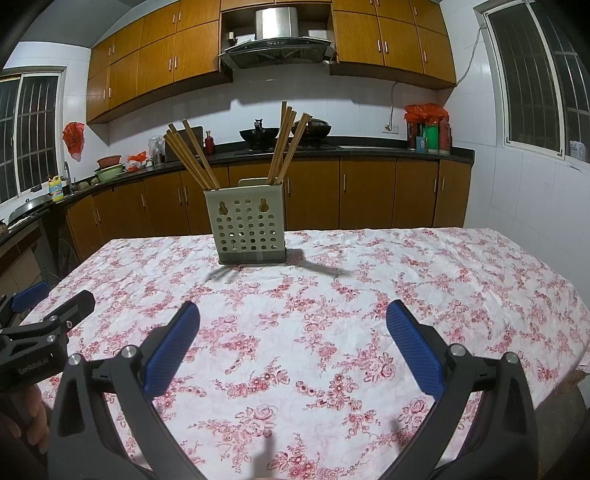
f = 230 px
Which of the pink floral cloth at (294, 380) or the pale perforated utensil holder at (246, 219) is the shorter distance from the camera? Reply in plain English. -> Looking at the pink floral cloth at (294, 380) and the pale perforated utensil holder at (246, 219), the camera sits closer to the pink floral cloth.
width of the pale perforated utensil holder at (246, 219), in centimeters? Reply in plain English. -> In reality, the pale perforated utensil holder at (246, 219) is 12.9 centimeters wide.
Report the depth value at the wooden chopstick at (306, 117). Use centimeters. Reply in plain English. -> In camera coordinates, the wooden chopstick at (306, 117) has a depth of 28.1 centimeters.
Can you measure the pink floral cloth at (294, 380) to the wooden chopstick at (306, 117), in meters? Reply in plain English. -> The real-world distance between the pink floral cloth at (294, 380) and the wooden chopstick at (306, 117) is approximately 0.323 meters.
